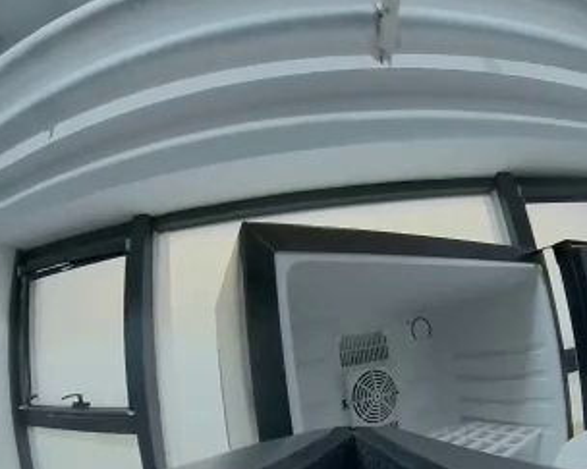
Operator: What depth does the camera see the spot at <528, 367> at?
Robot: 30.2 cm
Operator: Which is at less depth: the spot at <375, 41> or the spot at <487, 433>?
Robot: The spot at <487, 433>
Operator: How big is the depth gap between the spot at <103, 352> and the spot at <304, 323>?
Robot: 78.4 cm
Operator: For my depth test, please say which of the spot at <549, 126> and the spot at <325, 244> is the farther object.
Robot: The spot at <549, 126>
